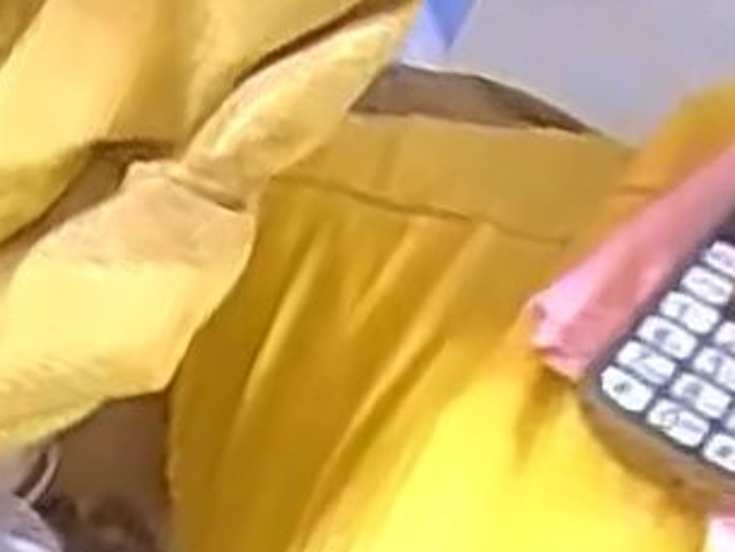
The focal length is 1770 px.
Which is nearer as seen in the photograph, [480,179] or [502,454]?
[502,454]

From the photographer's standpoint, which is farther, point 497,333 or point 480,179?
point 480,179

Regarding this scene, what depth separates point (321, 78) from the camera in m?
0.446

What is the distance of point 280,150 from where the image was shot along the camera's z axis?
44.9cm

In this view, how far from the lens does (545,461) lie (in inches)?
18.36

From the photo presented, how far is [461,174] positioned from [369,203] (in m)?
0.036

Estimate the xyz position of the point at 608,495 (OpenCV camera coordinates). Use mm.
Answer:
(63, 57, 457)

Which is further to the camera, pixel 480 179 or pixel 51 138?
pixel 480 179

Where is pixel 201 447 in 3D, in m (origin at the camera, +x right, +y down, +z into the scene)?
(-0.050, 0.052, 0.535)

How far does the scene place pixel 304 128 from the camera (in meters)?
0.449

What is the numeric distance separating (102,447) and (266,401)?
5.4 cm

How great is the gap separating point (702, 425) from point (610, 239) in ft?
0.225

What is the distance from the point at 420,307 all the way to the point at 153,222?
0.106 meters

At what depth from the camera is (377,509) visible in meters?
0.479

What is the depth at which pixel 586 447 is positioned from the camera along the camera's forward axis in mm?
464

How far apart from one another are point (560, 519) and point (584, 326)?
5.6cm

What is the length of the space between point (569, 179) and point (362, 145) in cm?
6.9

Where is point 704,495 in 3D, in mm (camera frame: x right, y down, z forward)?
(86, 56, 450)

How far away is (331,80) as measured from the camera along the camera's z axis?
1.460 ft

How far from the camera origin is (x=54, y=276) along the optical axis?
1.435ft

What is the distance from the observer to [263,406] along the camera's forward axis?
0.524 meters
